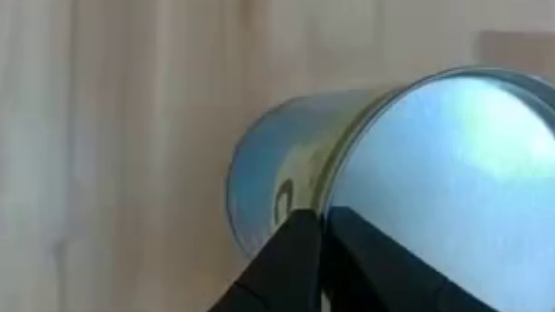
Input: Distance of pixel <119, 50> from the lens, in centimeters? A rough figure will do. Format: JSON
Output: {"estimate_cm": 23}
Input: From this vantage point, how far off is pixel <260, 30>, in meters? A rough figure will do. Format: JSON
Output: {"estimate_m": 0.24}
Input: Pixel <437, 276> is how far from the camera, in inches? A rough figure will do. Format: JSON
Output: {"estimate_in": 3}
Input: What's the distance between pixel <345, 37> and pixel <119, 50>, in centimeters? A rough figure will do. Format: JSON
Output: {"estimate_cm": 9}
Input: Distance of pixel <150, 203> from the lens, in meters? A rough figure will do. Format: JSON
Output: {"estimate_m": 0.23}
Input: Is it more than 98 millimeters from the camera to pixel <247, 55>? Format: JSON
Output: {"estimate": true}
